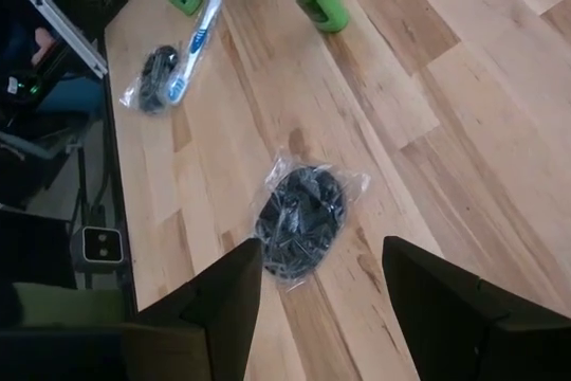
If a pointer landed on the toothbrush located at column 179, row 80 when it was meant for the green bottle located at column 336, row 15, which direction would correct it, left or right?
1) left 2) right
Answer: 2
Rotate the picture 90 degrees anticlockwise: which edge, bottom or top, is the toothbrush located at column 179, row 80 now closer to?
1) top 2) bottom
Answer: 2
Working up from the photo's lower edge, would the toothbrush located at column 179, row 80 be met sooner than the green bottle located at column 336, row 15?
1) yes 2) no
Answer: 1
